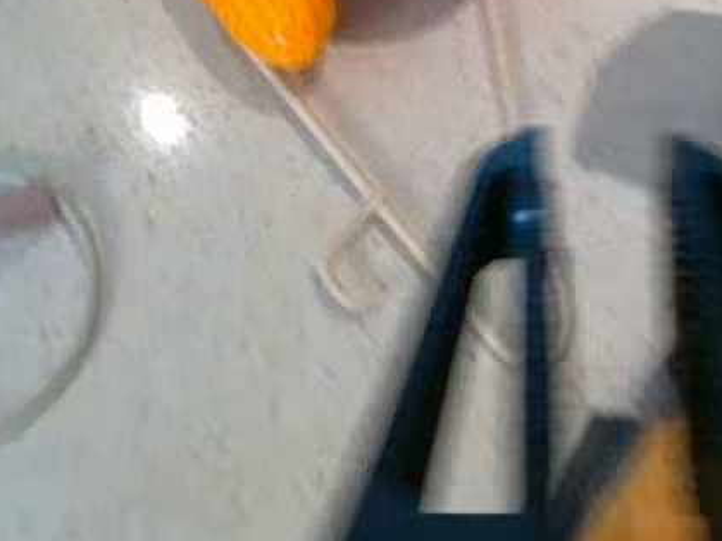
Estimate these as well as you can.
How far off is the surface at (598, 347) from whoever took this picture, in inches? 12.0 inches
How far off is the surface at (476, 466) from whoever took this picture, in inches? 11.5 inches
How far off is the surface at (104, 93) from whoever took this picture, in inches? 14.4 inches
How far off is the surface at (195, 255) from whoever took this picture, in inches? 13.3 inches
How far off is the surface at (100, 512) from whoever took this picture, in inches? 12.2 inches
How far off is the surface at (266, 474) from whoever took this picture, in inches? 12.1 inches
